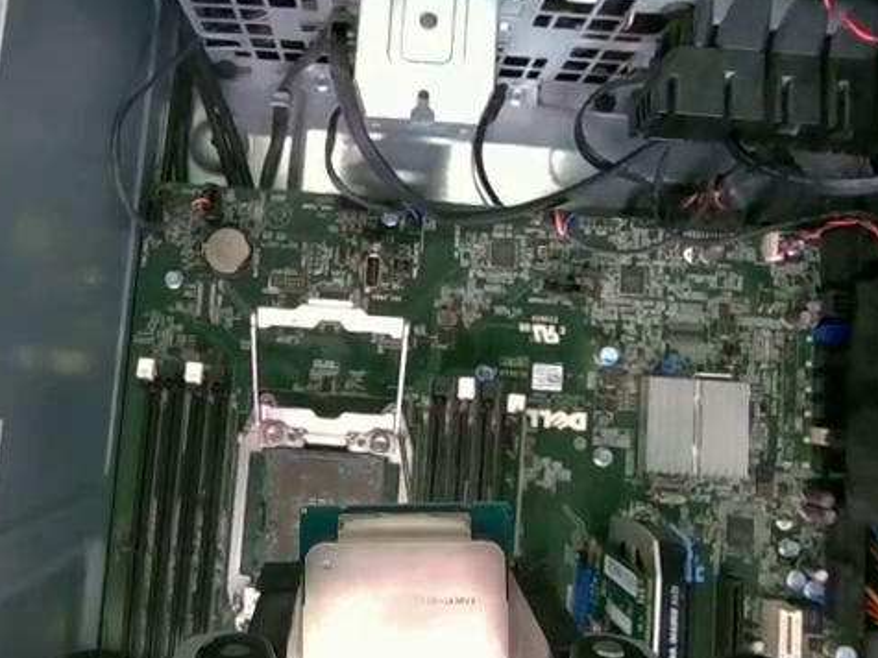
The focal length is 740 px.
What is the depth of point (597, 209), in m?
0.338
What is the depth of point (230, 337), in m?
0.326
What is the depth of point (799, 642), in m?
0.298
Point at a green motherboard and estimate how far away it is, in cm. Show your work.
Pixel: (612, 392)
Opposite edges: (121, 425), (805, 433)
Apparent size = sqrt((805 - 121)**2 + (433 - 425)**2) = 684 px
Actual size ~ 30.0 cm
Depth = focal length * actual size / apparent size = 740 * 30.0 / 684 = 32.5 cm
